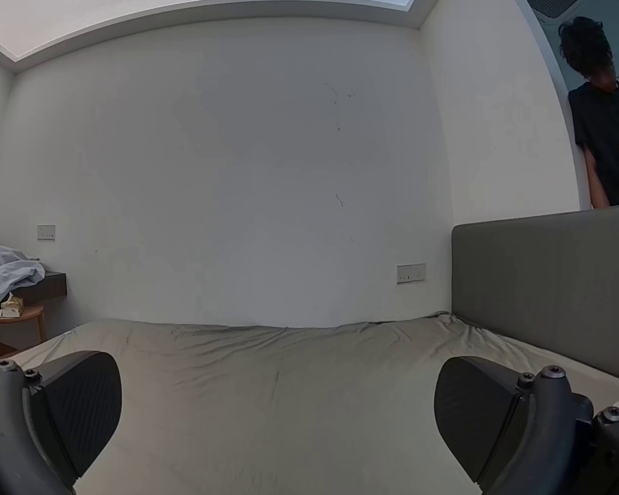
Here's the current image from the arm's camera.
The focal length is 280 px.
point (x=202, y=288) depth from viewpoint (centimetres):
133.5
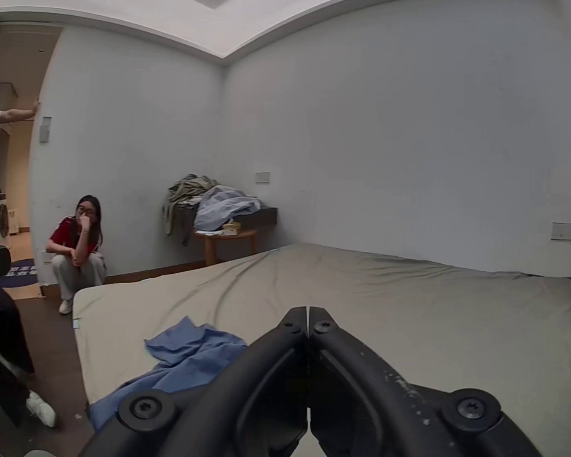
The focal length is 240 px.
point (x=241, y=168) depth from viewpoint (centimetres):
217.6
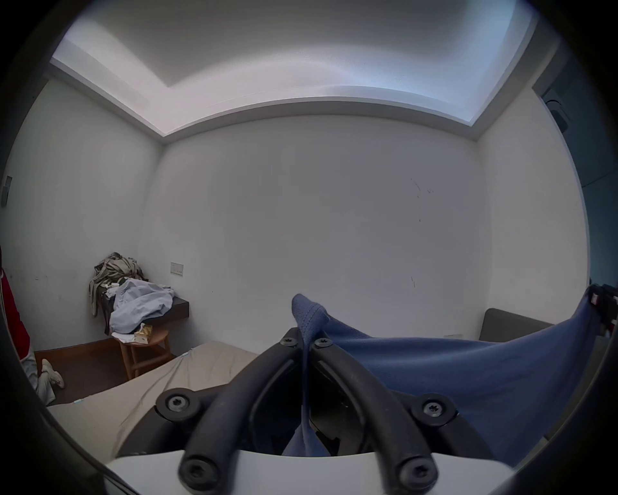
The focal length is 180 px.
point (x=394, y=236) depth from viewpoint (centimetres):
103.8
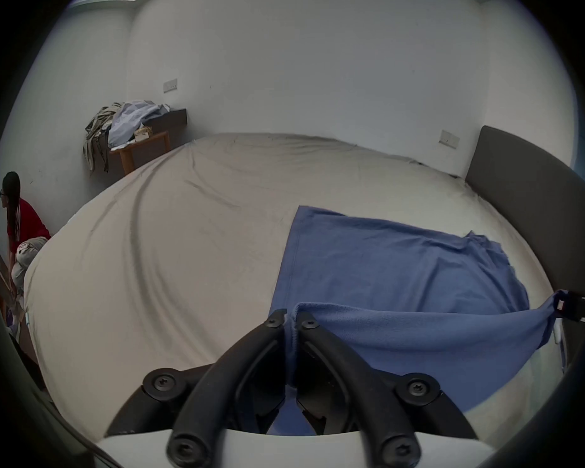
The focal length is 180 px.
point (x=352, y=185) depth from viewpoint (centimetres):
50.6
